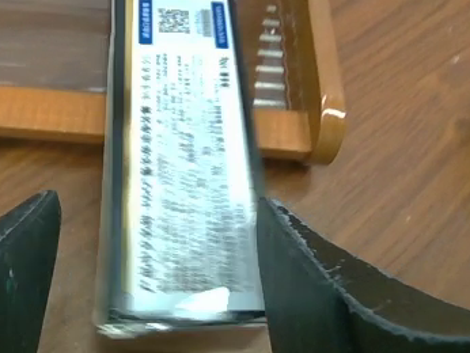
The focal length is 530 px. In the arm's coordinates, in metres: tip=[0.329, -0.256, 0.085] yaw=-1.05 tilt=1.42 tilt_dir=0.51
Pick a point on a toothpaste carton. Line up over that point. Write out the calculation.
Toothpaste carton: at (181, 147)
Spot straight below the gripper: (156, 217)
Offset right in the image: about 0.007 m
Offset up in the image: about 0.024 m
Image right, in the arm's axes = (cos(yaw), sin(yaw)) = (cos(-1.05), sin(-1.05)) = (0.498, -0.867)
Image up, in the arm's axes = (-sin(yaw), cos(yaw)) = (0.867, 0.498)
Move = offset right * image right + offset up * image up = 0.007 * (0.498, -0.867) + 0.024 * (0.867, 0.498) = (0.024, 0.006) m
Target = tip + move = (0.329, -0.256) + (0.024, 0.006) = (0.353, -0.250) m
Distance to move = sqrt(0.024^2 + 0.006^2) = 0.025 m
Lined up before moving (within 0.02 m)? 0.025 >= 0.02, so no
